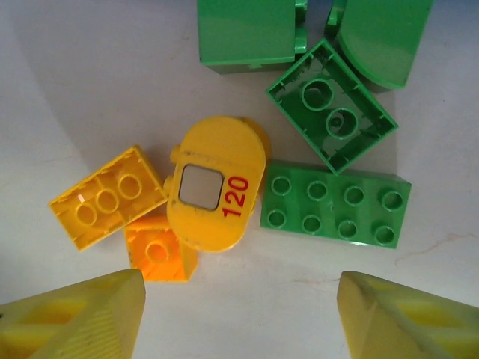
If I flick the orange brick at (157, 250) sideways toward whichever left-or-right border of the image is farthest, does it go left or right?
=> Right
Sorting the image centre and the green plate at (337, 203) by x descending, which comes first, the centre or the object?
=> The object
